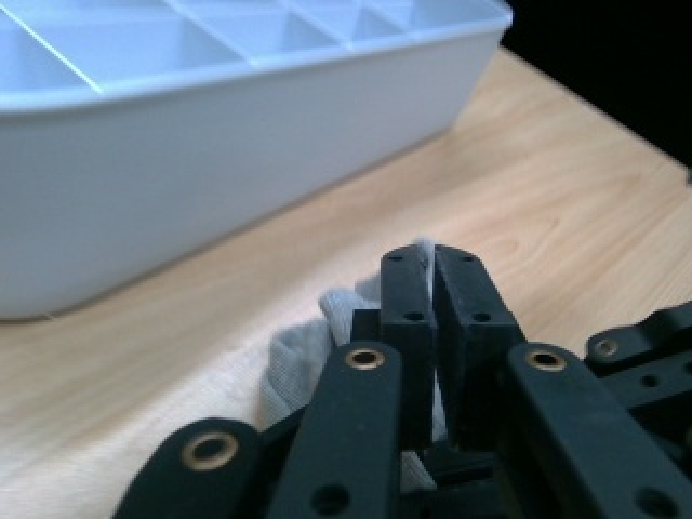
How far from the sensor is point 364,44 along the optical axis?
0.578ft

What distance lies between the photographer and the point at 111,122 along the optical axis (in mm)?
115

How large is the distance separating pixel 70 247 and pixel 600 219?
11.38 inches

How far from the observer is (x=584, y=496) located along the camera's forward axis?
0.044 m

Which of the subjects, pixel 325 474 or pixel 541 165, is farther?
pixel 541 165

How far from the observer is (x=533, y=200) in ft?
0.939

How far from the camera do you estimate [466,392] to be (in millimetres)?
72

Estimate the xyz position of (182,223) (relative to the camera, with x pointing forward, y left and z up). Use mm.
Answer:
(165, 55, 12)

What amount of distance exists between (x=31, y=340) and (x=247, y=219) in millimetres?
83

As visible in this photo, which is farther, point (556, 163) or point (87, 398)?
point (556, 163)

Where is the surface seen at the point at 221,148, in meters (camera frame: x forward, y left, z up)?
(0.152, 0.039, 0.035)

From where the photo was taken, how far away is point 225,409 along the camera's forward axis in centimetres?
14.5

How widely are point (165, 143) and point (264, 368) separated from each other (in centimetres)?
7.6

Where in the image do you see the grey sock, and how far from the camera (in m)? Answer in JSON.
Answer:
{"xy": [295, 360], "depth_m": 0.157}

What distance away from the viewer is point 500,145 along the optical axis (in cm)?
32.7

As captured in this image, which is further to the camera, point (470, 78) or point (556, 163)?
point (556, 163)

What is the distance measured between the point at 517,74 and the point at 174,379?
0.440 meters

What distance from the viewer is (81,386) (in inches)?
5.50
